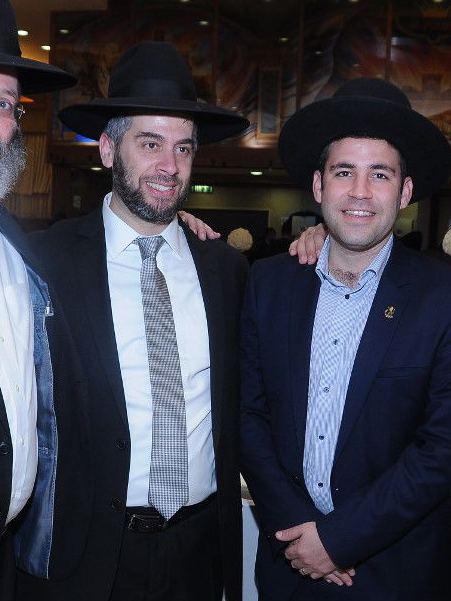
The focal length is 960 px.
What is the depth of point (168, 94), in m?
1.67
